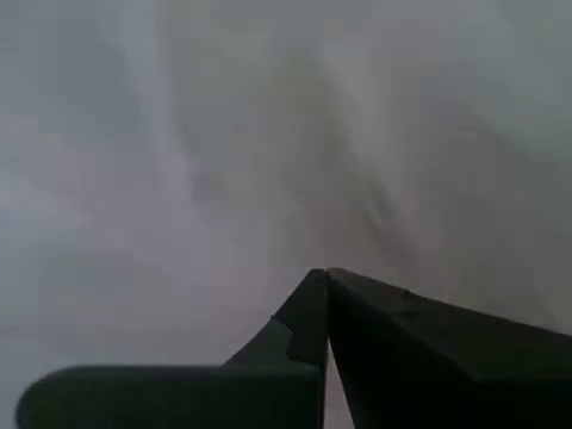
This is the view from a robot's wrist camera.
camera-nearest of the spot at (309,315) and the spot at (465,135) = spot at (309,315)
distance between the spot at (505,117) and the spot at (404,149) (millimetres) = 72
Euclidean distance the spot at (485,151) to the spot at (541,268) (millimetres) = 90
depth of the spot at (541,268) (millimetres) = 264
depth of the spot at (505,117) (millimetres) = 259
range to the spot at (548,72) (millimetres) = 254
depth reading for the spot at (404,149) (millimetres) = 261
